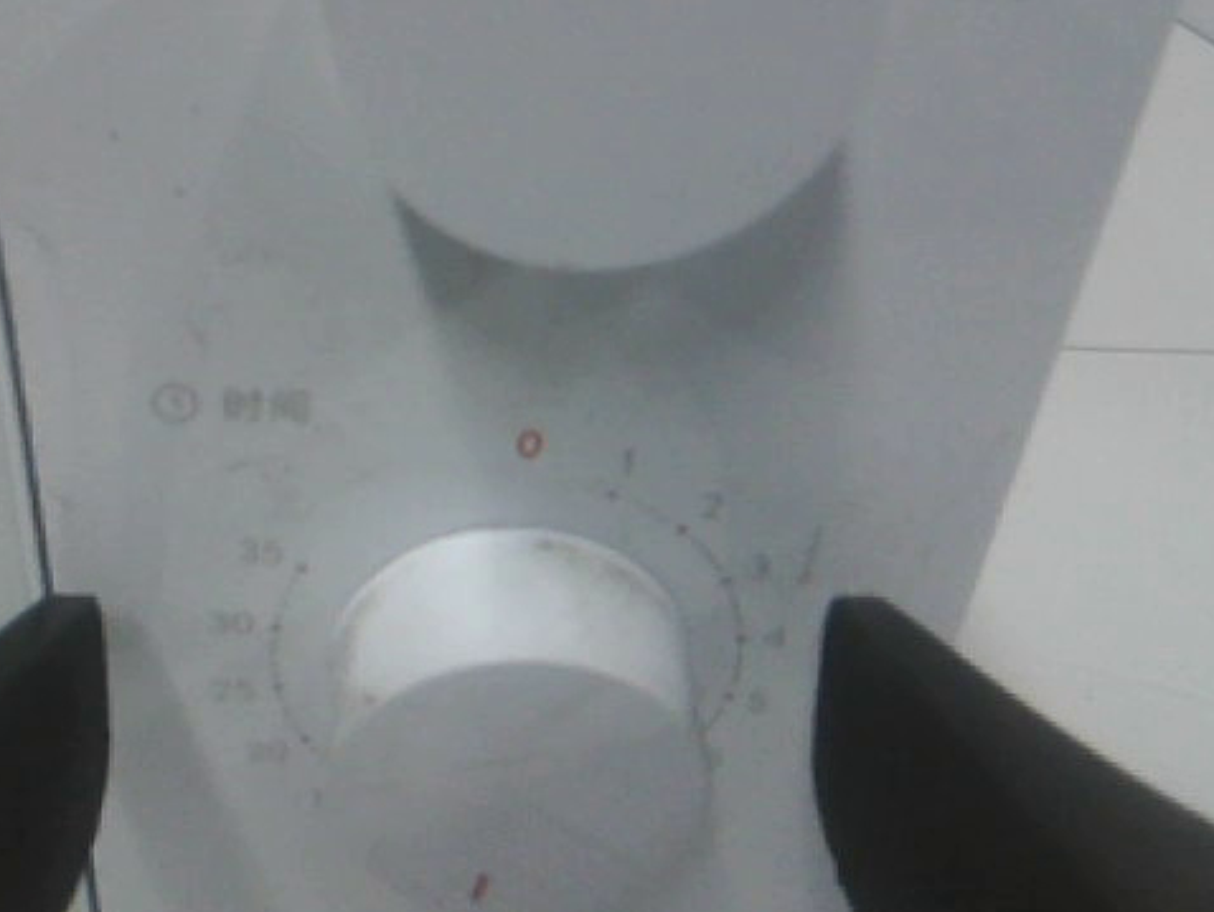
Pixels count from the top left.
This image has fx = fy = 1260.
1. Before I pick it up, is the timer knob at (519, 682) wider than 0.9 inches? Answer yes or no.
Yes
2. What's the depth to the timer knob at (519, 682)? Roughly is fine.
About 5 inches.
